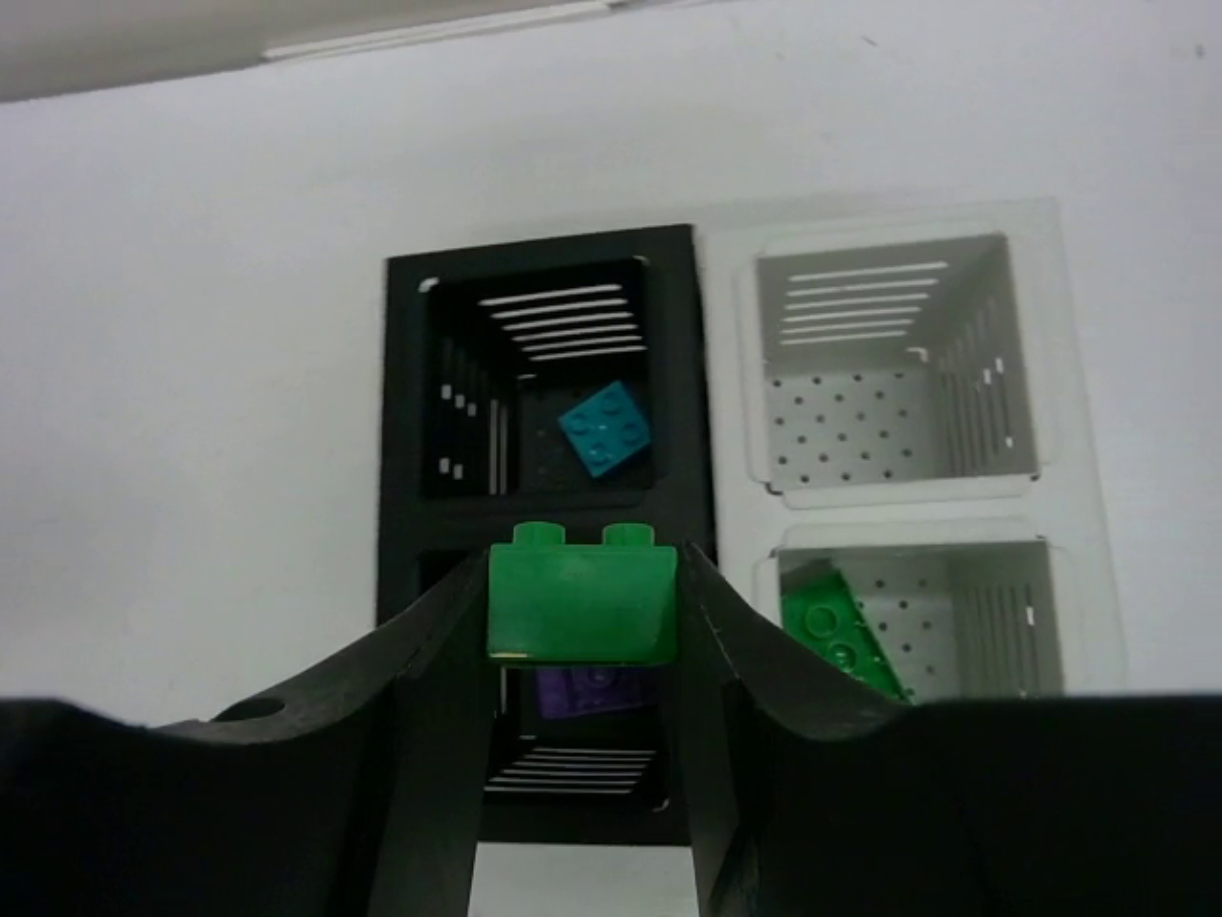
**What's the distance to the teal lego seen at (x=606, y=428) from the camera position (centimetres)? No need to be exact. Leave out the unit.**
32

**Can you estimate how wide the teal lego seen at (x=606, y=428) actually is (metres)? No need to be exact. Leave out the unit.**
0.03

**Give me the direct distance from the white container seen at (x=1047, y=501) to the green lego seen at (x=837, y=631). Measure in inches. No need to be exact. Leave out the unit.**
4

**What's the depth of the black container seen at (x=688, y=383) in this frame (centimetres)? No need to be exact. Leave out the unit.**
23

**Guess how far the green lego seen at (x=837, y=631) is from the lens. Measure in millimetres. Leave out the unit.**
301

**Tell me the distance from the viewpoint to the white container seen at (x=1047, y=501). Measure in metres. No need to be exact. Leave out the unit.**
0.21

